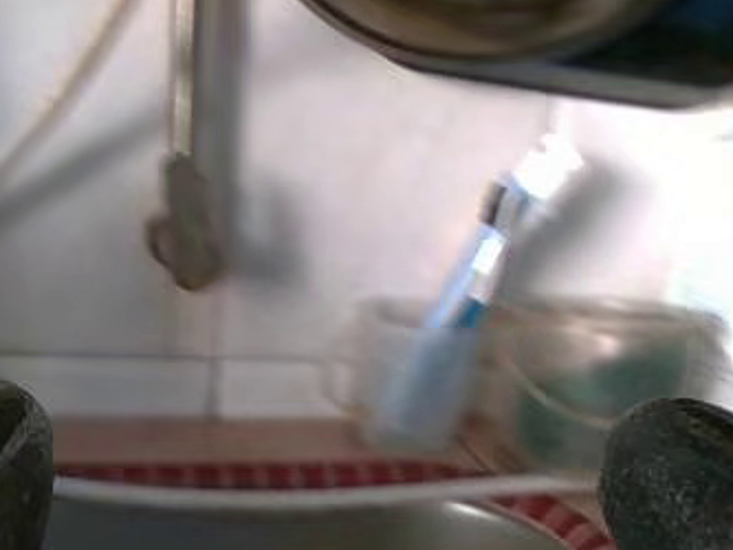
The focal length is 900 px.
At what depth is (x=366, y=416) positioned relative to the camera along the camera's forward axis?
495 millimetres

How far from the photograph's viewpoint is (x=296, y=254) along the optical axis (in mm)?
511

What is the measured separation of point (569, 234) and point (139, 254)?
0.259 m

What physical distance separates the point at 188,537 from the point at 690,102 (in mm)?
379

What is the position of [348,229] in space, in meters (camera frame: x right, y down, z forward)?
(-0.011, -0.025, 0.517)

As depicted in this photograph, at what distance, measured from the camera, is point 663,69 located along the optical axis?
51.2 cm

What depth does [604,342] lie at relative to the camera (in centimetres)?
45.8

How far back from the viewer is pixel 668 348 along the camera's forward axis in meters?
0.473

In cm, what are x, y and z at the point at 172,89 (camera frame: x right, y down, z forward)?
(-9.8, -9.2, 44.4)

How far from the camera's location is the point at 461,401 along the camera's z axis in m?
0.498

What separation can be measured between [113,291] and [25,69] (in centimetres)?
12.5

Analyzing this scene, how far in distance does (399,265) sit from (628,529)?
0.433 metres

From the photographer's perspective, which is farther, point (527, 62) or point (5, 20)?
point (527, 62)

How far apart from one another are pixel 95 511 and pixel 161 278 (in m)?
0.137

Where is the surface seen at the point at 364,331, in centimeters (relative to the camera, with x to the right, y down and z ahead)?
(-0.2, 3.2, 49.2)

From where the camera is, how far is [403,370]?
1.580ft

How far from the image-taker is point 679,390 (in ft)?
1.576

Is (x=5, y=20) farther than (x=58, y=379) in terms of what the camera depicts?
No

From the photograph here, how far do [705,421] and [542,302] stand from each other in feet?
1.545

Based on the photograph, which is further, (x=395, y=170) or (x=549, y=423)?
(x=395, y=170)

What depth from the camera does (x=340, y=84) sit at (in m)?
0.494
